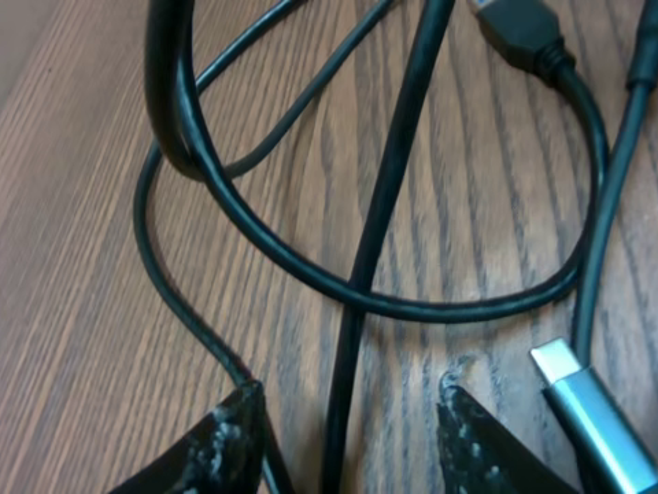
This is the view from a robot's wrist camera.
Along the camera's viewing axis, point [370, 54] is 16.0 centimetres out.
Going straight from point [595, 271] to point [139, 401] covers 13.4 centimetres.
The 3D distance between point [636, 88] and point [610, 431] comes to 7.9 centimetres.
Point [295, 131] appears at a camera distance of 16.1 centimetres.
The image puts point [610, 431] at a depth of 7.4 centimetres.
The distance from the camera to point [139, 401] is 14.2 centimetres.
